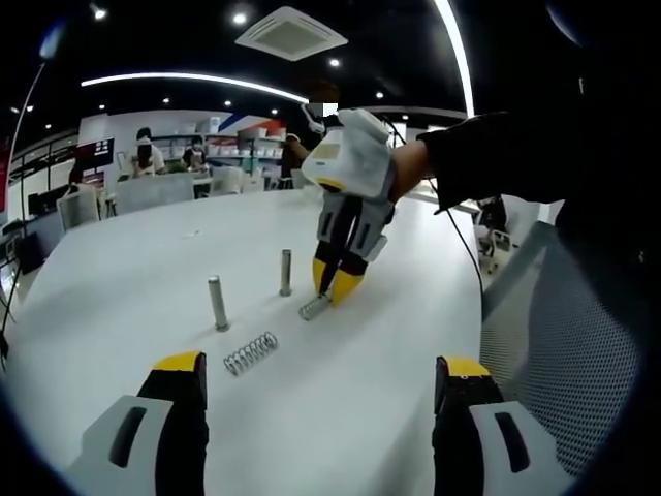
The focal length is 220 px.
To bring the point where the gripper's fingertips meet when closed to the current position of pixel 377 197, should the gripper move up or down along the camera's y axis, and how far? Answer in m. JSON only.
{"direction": "up", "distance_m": 0.114}

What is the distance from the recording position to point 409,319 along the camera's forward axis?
0.793ft

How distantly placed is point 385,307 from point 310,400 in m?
0.160

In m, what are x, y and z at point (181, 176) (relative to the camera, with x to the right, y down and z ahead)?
(-0.788, -0.438, 0.942)

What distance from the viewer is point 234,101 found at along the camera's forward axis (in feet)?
11.775

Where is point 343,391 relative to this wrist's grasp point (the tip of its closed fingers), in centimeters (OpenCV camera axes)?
(1.0, 4.7, 3.3)

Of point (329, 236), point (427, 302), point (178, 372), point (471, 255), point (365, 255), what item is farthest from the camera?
point (471, 255)

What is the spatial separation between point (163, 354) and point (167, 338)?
0.078 feet

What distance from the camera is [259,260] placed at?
36.0 centimetres

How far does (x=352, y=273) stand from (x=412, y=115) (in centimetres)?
547.3

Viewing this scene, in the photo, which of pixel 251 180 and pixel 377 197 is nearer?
pixel 377 197

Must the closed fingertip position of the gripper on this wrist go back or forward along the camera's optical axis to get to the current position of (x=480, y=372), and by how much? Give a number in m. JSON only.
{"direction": "back", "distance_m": 0.042}

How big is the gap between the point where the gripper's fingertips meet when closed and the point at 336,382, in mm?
59

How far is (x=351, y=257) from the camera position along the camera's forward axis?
232mm

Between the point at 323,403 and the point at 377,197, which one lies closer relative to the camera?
the point at 323,403

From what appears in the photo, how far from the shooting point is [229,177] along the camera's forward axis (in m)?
2.399

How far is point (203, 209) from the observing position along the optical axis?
742mm

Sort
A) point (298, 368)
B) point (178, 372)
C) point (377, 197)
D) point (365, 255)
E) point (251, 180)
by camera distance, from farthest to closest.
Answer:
point (251, 180)
point (365, 255)
point (377, 197)
point (298, 368)
point (178, 372)

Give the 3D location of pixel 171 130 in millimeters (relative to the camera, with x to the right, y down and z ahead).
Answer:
(-3176, -2595, 3102)

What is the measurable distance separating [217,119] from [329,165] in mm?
5095

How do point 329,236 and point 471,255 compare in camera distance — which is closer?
point 329,236

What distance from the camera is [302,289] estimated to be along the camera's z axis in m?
0.288

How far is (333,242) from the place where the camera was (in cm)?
24.8

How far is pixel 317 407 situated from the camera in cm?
13.2

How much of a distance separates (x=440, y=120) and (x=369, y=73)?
207.1 cm

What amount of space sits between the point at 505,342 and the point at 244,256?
42.1cm

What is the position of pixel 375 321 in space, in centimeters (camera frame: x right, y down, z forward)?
(5.6, 7.4, 23.6)
